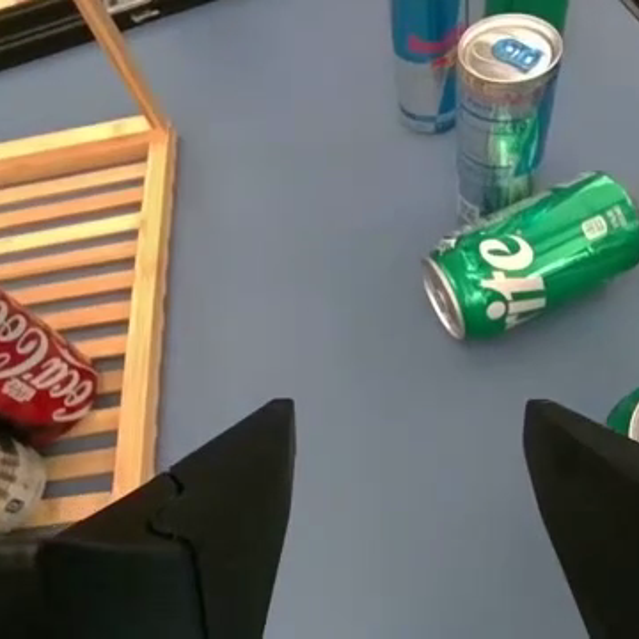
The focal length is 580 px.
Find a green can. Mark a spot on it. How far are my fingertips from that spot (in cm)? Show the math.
Where the fingertips would meet: at (410, 425), depth ≈ 11.0 cm
Green can: at (538, 254), depth ≈ 31.7 cm
Ahead = object depth - fingertip depth = 31.7 - 11.0 = 20.7 cm
Right of the fingertips ≈ 9.0 cm
Down from the fingertips ≈ -5.8 cm
Straight-line distance = √(ahead² + right² + down²) = √(20.7² + 9.0² + (-5.8)²) = 23.3 cm
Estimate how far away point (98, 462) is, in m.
0.355
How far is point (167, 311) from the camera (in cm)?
41.2
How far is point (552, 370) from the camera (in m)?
0.350
